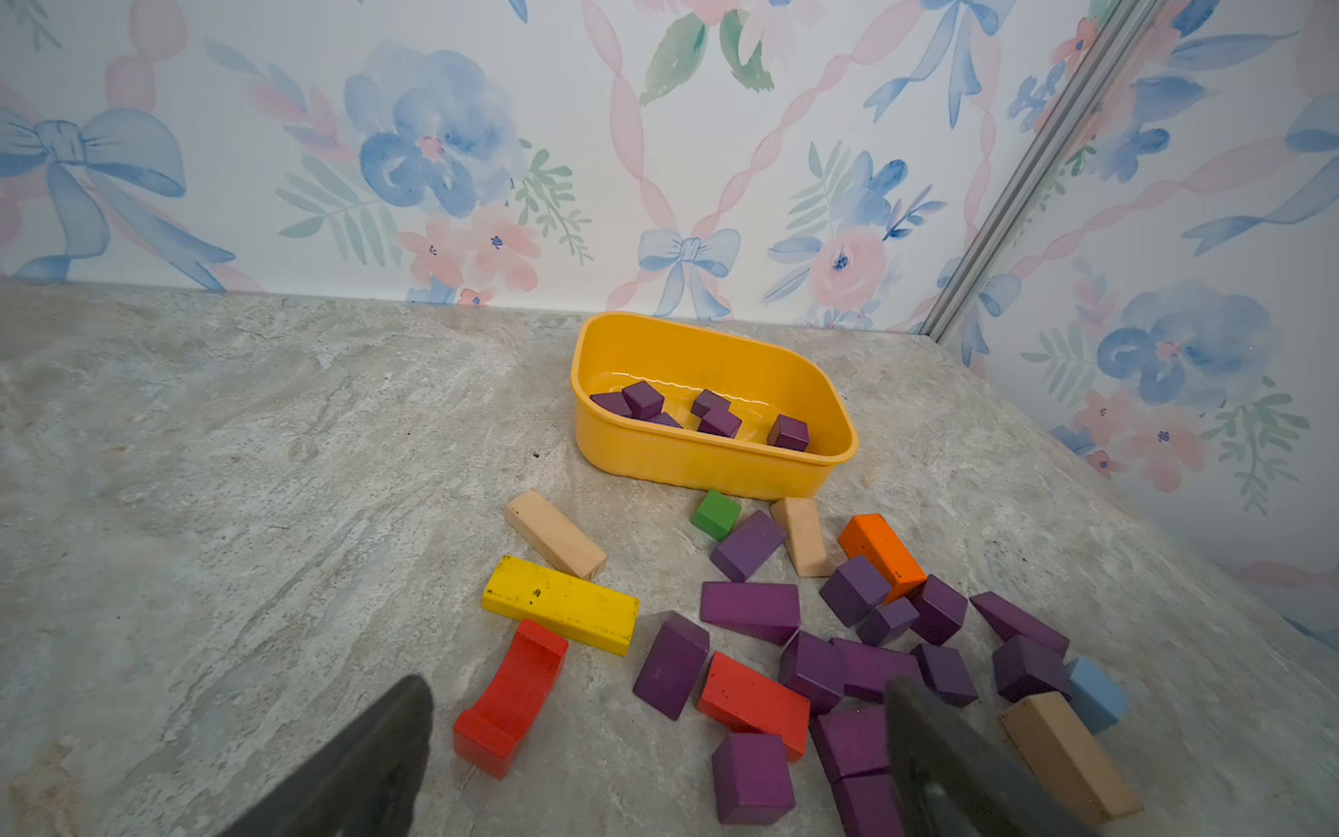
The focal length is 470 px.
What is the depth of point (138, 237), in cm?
42.0
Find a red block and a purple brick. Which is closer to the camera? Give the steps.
Red block: pixel (490, 727), depth ≈ 21.2 cm
Purple brick: pixel (671, 669), depth ≈ 26.4 cm
Depths: 21.2 < 26.4
Answer: red block
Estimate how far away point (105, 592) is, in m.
0.24
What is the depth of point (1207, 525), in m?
0.55
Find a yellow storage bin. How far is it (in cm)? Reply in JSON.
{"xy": [630, 347], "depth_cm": 46.8}
